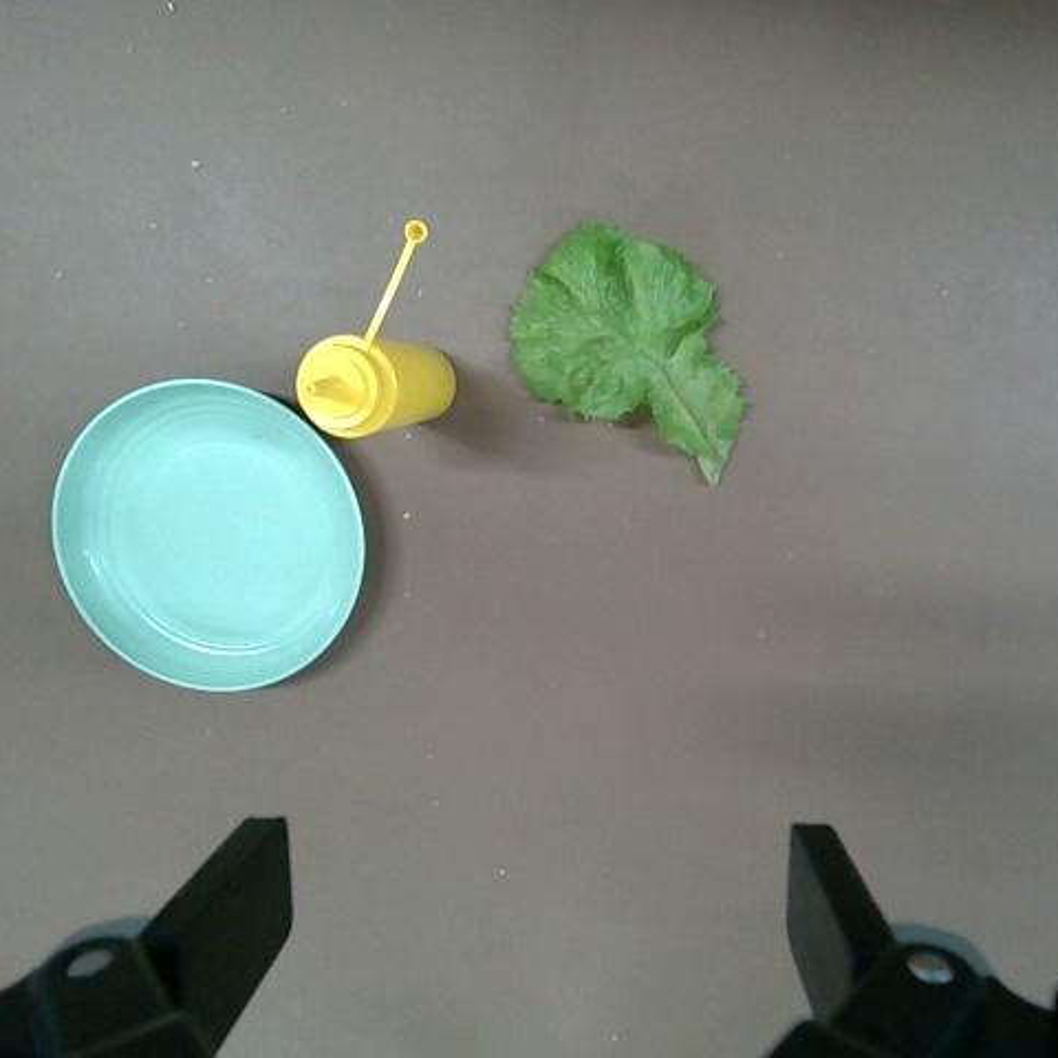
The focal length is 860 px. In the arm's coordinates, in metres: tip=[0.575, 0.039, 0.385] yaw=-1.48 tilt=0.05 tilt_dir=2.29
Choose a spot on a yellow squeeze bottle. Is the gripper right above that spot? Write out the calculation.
Yellow squeeze bottle: at (369, 384)
Where the gripper would land: (604, 538)
Error right in the picture ≈ -0.102 m
Error up in the picture ≈ 0.094 m
Picture right, in the arm's axes = (cos(yaw), sin(yaw)) = (cos(-1.48), sin(-1.48)) = (0.091, -0.996)
Picture up, in the arm's axes = (-sin(yaw), cos(yaw)) = (0.996, 0.091)
Move = error right × picture right + error up × picture up = -0.102 × (0.091, -0.996) + 0.094 × (0.996, 0.091) = (0.084, 0.110) m
New position = tip + move = (0.575, 0.039) + (0.084, 0.110) = (0.659, 0.149) m
Length of the move = √(0.084² + 0.110²) = 0.138 m
Lined up (within 0.02 m)? 0.138 ≥ 0.02, so no
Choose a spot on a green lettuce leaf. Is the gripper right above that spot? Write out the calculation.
Green lettuce leaf: at (613, 314)
Where the gripper would land: (604, 538)
Error right in the picture ≈ 0.008 m
Error up in the picture ≈ 0.139 m
Picture right, in the arm's axes = (cos(yaw), sin(yaw)) = (cos(-1.48), sin(-1.48)) = (0.091, -0.996)
Picture up, in the arm's axes = (-sin(yaw), cos(yaw)) = (0.996, 0.091)
Move = error right × picture right + error up × picture up = 0.008 × (0.091, -0.996) + 0.139 × (0.996, 0.091) = (0.139, 0.005) m
New position = tip + move = (0.575, 0.039) + (0.139, 0.005) = (0.714, 0.044) m
Length of the move = √(0.139² + 0.005²) = 0.139 m
Lined up (within 0.02 m)? 0.139 ≥ 0.02, so no
